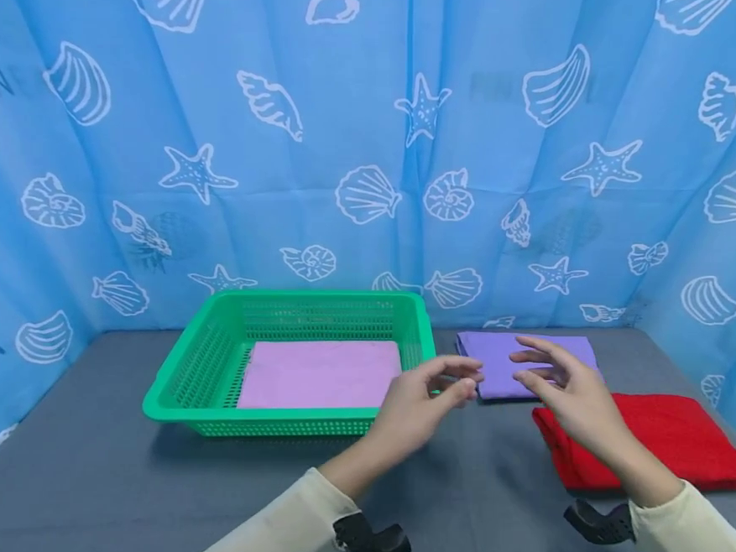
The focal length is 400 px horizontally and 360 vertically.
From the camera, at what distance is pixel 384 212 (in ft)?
1.971

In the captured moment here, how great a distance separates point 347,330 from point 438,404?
365 mm

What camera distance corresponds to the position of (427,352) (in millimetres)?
552

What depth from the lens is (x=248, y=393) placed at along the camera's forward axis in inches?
22.58

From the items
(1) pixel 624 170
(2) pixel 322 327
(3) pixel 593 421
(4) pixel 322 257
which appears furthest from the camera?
(2) pixel 322 327

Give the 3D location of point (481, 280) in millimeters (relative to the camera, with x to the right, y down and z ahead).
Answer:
(193, 8, 662)

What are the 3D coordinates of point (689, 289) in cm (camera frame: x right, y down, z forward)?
(55.3, 2.6, 64.5)

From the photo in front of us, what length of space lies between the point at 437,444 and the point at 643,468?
0.882ft

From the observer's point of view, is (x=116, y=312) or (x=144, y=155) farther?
(x=116, y=312)

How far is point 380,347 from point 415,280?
0.449 feet

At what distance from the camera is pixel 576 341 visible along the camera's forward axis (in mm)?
658

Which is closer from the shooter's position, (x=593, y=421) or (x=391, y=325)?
(x=593, y=421)

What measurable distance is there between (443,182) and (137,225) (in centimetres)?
46.1

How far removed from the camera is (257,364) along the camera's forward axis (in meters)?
0.618

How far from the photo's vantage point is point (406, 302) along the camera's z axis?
0.666m

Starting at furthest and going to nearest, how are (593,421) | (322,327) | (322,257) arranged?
(322,327)
(322,257)
(593,421)

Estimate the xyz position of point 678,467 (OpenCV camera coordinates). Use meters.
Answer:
(0.387, 0.265, 0.465)

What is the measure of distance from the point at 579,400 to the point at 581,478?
0.165 meters

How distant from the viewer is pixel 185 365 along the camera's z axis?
0.563 metres

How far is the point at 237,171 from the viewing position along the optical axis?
55.7 centimetres

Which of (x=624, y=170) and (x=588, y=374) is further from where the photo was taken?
(x=624, y=170)

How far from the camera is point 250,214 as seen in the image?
60.2 centimetres

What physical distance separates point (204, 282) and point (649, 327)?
0.818m
